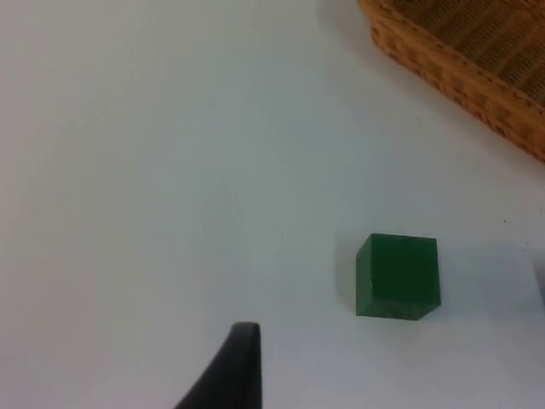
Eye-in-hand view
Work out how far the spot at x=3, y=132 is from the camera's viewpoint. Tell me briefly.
The spot at x=3, y=132 sits 44.3 cm from the camera.

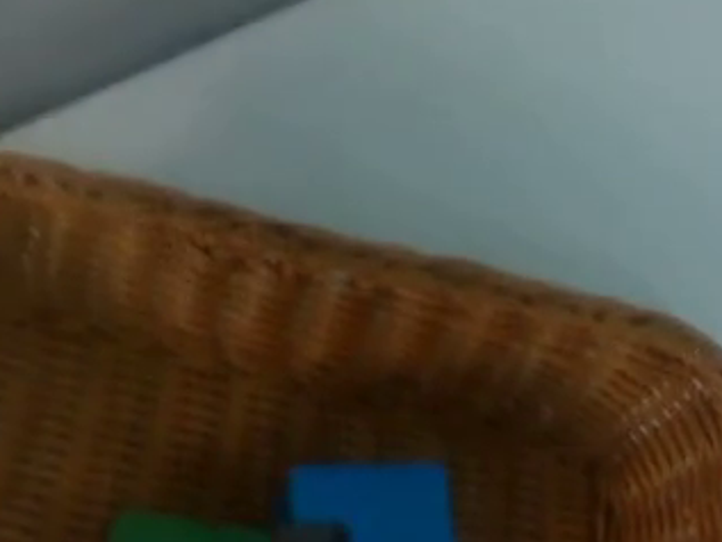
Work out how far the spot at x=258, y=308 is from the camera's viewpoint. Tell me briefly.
The spot at x=258, y=308 sits 47.0 cm from the camera.

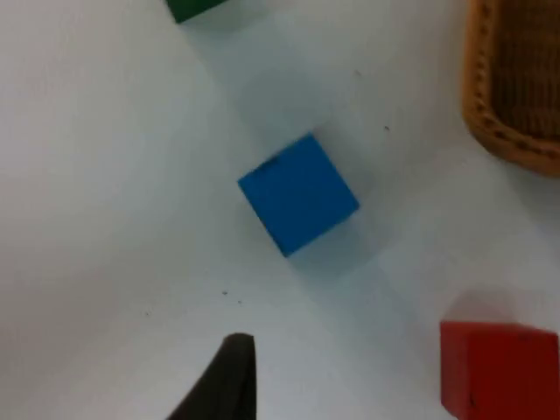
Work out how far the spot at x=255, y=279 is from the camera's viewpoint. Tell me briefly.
The spot at x=255, y=279 sits 33.3 cm from the camera.

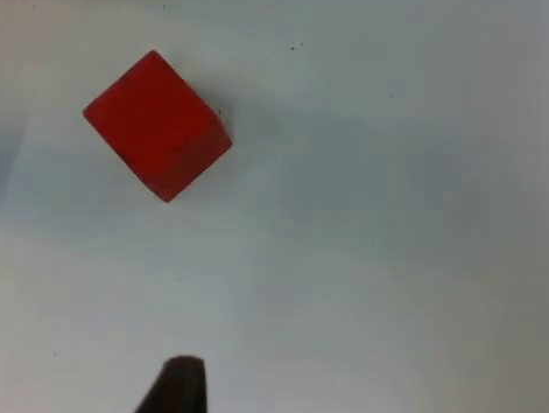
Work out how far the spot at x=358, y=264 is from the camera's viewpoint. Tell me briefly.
The spot at x=358, y=264 sits 36.3 cm from the camera.

